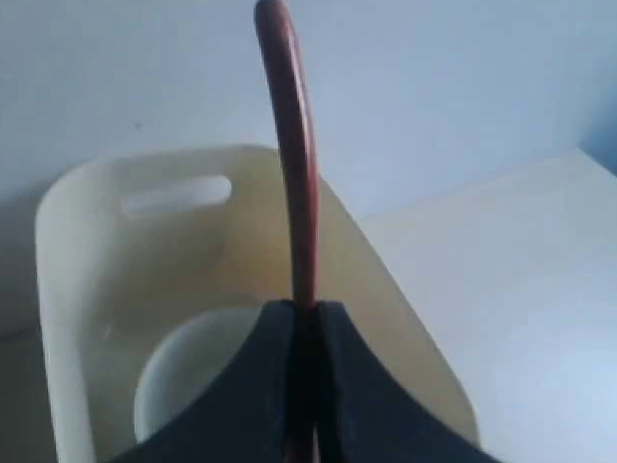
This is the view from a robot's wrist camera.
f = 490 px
Prompt: Can you tell me which is farther away, the point at column 192, row 328 or the point at column 193, row 28?
Response: the point at column 192, row 328

Prompt: Estimate the camera's range to the point at column 586, row 174.
Response: 659 mm

Prompt: distance from the point at column 85, row 39 to the point at column 192, row 328?
Response: 206 mm

